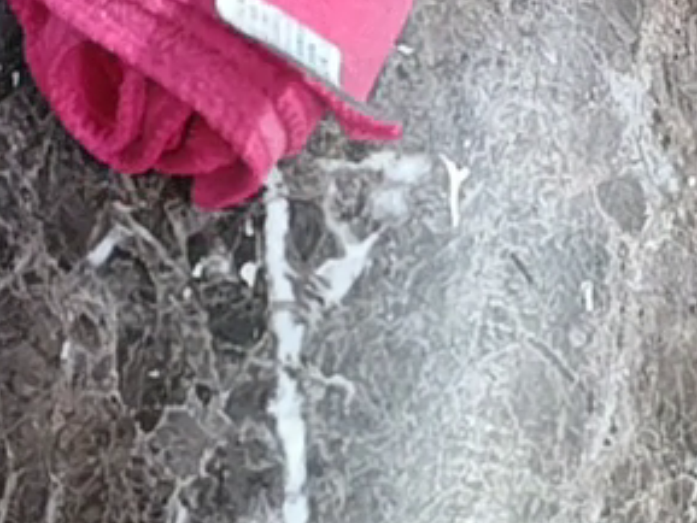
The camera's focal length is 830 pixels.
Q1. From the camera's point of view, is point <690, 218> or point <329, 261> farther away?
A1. It would be point <690, 218>.

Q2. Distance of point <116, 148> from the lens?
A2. 0.155 m from the camera.

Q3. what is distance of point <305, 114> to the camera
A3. Its depth is about 0.146 m.

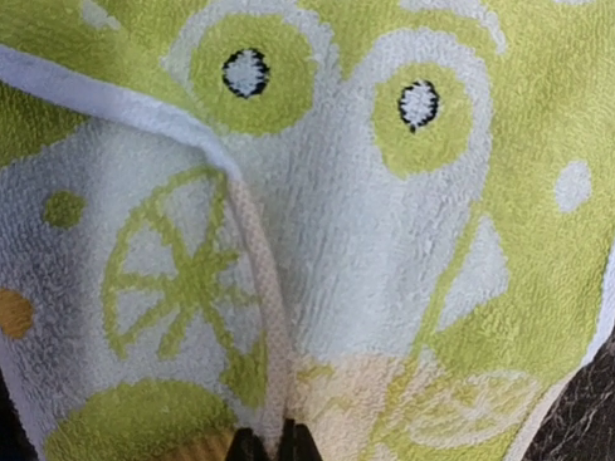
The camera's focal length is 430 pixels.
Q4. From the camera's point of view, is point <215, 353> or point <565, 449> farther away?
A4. It would be point <565, 449>.

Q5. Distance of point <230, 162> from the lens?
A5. 0.086 m from the camera.

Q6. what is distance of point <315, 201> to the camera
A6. Its depth is about 0.090 m.

